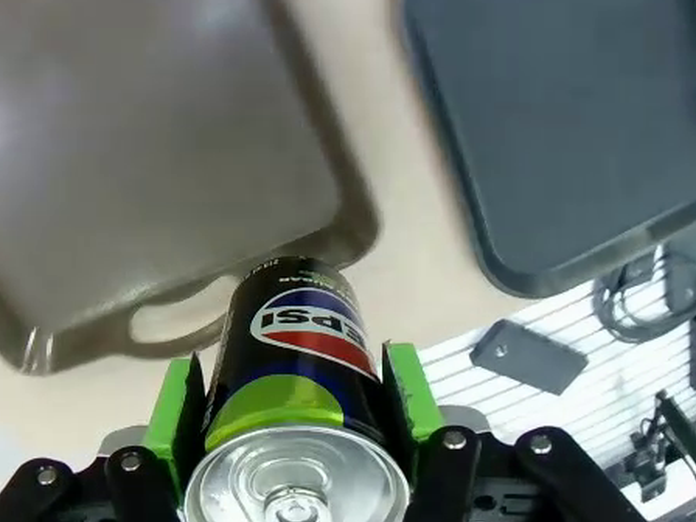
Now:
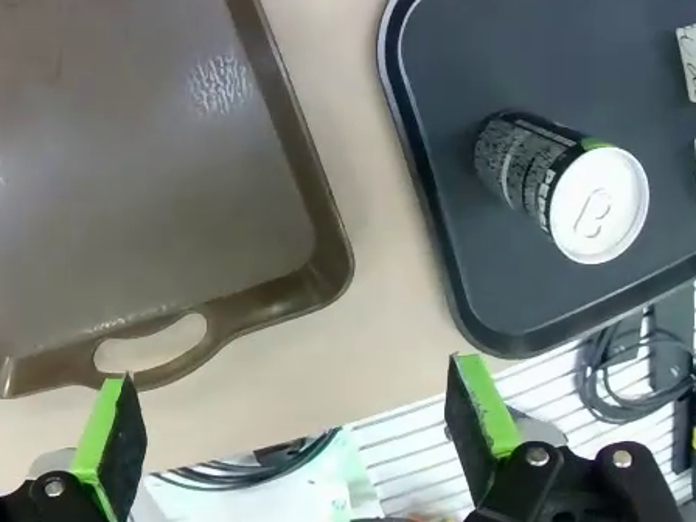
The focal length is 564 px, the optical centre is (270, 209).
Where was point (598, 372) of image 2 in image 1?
[616, 294]
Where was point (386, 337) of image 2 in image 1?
[415, 282]
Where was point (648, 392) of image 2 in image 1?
[665, 312]
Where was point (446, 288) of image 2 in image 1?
[472, 234]
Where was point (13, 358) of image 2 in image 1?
[51, 334]
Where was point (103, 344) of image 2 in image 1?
[138, 312]
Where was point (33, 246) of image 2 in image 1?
[63, 221]
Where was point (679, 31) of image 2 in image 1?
out of view
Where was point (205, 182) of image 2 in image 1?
[233, 147]
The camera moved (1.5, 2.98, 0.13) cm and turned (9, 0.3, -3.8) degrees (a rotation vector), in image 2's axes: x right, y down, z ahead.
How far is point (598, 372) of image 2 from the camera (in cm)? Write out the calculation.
Match in image 1: (616, 294)
Lens distortion: too large to triangulate
Depth ≈ 53.0 cm
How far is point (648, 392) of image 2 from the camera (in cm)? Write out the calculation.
Match in image 1: (665, 312)
Lens distortion: too large to triangulate
Depth ≈ 54.3 cm
